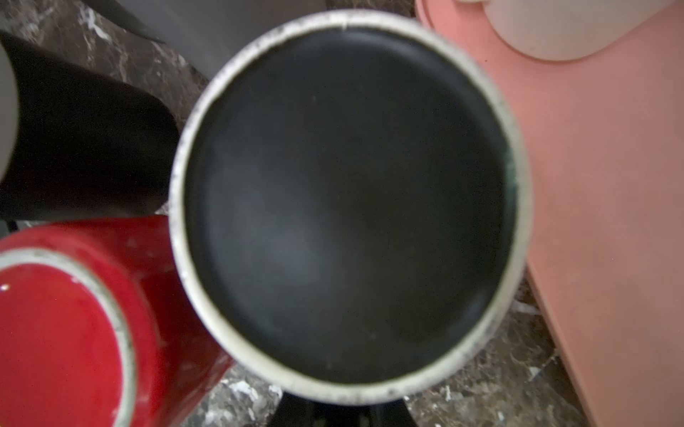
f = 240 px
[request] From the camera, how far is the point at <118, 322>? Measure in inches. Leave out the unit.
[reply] 2.7
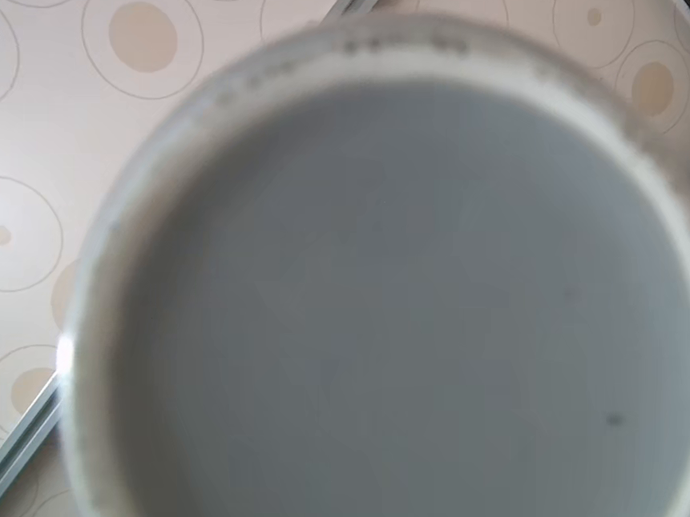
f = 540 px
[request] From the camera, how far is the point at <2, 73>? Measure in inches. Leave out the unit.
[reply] 21.6
